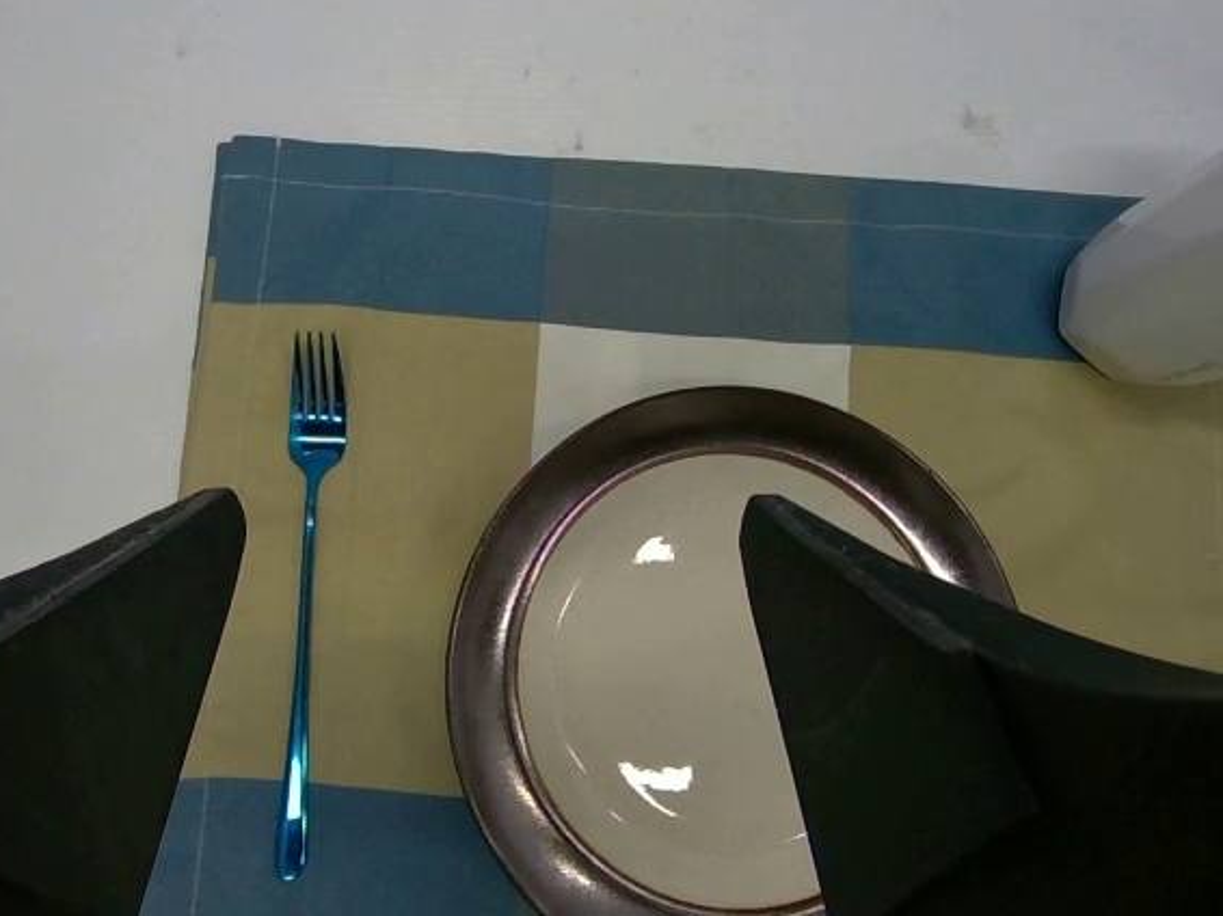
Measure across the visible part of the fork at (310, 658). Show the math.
Real size ≈ 21.0 cm
Endpoints: (304, 868), (320, 334)
Size in the image = √((320 - 304)² + (868 - 334)²) = 534 px
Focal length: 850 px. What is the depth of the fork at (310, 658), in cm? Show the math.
Depth = focal length × real size / size in the image = 850 × 21.0 / 534 = 33.4 cm
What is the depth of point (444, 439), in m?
0.35
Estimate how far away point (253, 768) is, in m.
0.33
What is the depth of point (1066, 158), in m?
0.40
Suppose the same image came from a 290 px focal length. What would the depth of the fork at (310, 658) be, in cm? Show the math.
Depth = focal length × real size / size in the image = 290 × 21.0 / 534 = 11.4 cm
